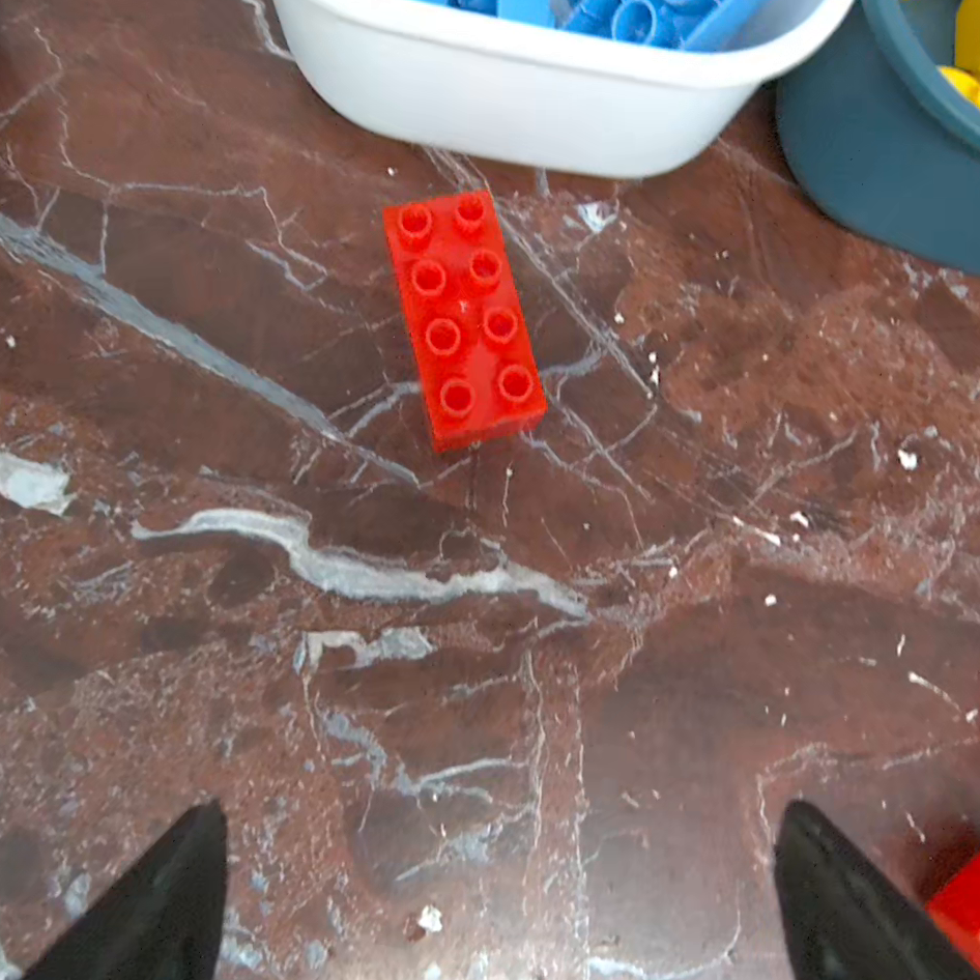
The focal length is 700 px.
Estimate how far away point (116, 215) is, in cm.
20.4
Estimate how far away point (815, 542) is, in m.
0.213
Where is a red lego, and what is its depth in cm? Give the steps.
Pixel: (443, 236)
Endpoints: (439, 199), (494, 437)
Size in pixels = sqrt((494 - 439)^2 + (437 - 199)^2) = 244 px
Physical size ≈ 6.6 cm
Distance = focal length * physical size / size in pixels = 700 * 6.6 / 244 = 18.9 cm
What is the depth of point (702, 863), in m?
0.191
